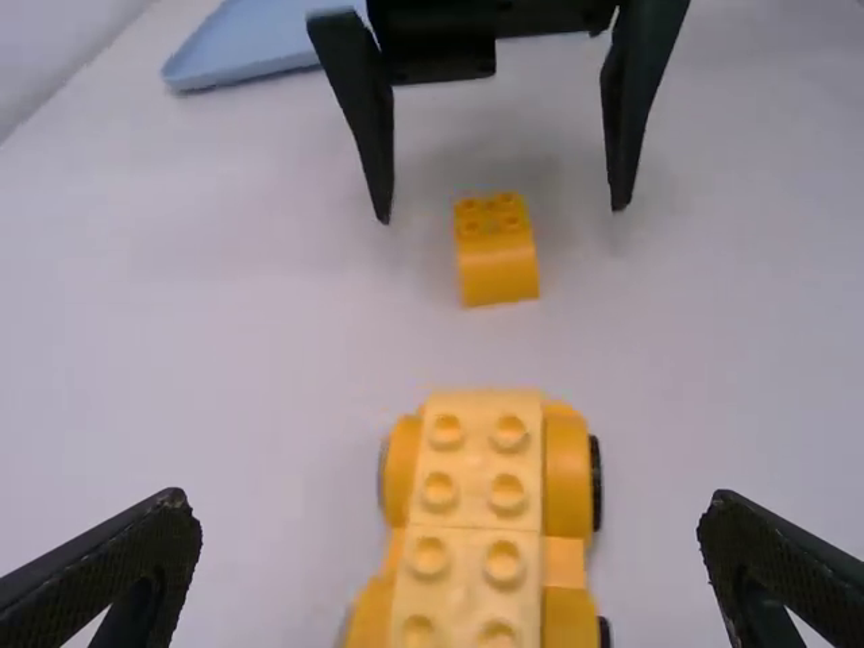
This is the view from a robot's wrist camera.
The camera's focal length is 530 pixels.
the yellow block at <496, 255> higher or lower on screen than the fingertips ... higher
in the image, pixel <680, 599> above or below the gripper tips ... below
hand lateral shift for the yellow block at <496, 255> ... 0.8 in to the right
